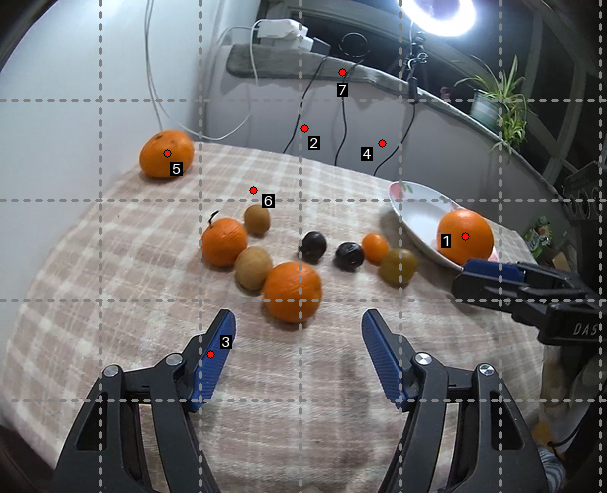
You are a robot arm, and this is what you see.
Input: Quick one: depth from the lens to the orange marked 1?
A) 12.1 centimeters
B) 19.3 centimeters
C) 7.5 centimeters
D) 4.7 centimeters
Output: B) 19.3 centimeters
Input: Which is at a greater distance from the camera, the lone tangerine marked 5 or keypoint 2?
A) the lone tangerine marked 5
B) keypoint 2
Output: B) keypoint 2
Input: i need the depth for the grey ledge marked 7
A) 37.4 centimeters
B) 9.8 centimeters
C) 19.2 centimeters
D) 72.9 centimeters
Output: A) 37.4 centimeters
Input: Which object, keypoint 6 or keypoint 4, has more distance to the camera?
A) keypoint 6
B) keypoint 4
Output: B) keypoint 4
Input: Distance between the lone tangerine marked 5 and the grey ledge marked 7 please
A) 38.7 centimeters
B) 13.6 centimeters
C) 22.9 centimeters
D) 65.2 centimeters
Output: A) 38.7 centimeters
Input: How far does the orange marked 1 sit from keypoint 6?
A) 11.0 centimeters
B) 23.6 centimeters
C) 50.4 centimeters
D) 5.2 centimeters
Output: B) 23.6 centimeters
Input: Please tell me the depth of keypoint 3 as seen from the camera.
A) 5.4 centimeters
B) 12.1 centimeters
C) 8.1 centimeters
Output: C) 8.1 centimeters
